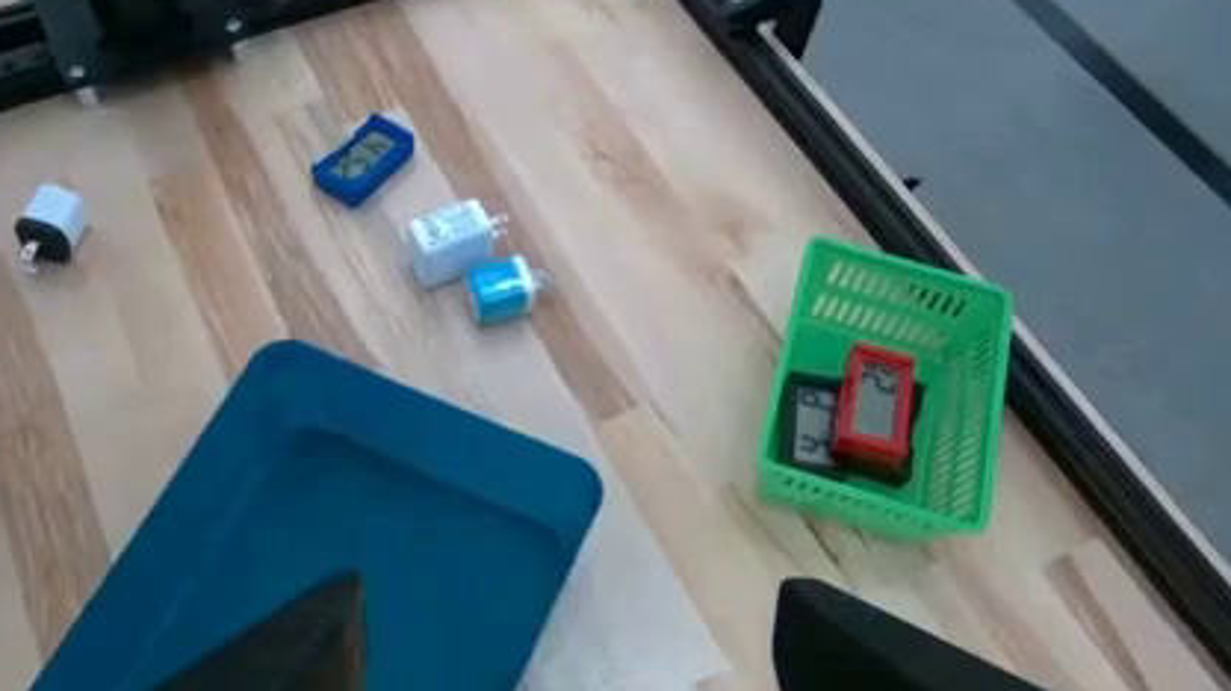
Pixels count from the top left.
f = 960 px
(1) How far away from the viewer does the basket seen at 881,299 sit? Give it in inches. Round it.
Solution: 21
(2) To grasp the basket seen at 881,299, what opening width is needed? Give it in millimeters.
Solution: 114
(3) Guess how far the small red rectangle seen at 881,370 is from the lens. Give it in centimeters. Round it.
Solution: 52
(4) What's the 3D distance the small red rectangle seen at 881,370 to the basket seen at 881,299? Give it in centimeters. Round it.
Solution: 5
